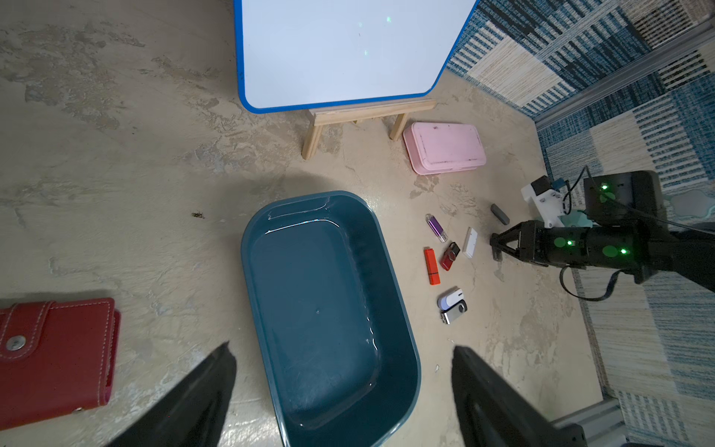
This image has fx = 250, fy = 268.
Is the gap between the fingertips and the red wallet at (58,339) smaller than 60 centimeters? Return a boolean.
True
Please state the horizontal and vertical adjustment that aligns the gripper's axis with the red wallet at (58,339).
22.5 centimeters left; 7.9 centimeters down
